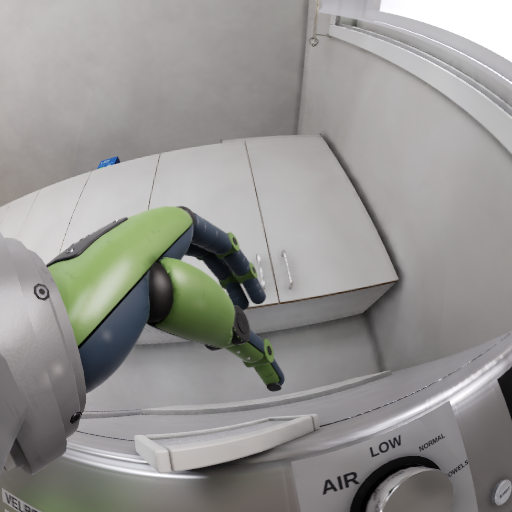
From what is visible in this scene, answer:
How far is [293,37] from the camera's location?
91.6 centimetres

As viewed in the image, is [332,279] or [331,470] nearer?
[331,470]

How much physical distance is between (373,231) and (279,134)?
1.069 meters

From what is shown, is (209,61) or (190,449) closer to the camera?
(190,449)

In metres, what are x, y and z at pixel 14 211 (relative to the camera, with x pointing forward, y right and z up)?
(0.877, -1.391, 0.256)

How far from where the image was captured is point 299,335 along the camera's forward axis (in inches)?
34.97

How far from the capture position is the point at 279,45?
956 mm

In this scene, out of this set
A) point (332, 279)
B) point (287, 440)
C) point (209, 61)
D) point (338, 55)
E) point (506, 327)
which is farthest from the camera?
point (209, 61)

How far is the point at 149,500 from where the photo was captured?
9.1 centimetres

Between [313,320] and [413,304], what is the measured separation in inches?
14.71

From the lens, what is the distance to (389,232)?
0.706m

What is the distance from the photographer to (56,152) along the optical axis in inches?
46.65

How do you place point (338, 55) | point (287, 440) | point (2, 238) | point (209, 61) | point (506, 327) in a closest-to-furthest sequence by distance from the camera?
point (2, 238)
point (287, 440)
point (506, 327)
point (338, 55)
point (209, 61)

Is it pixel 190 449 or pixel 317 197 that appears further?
pixel 317 197

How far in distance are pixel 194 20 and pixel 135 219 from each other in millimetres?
1375

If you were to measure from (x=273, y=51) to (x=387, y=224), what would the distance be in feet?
3.619

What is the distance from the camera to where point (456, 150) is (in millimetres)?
365

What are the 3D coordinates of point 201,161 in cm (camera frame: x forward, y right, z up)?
(95.1, -23.0, 39.9)

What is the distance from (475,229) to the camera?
35.9 centimetres

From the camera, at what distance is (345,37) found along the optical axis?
591mm

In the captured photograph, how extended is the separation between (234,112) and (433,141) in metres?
1.203

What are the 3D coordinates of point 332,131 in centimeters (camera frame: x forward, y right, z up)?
(97.4, 35.2, 57.3)

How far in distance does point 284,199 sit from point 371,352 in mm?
685
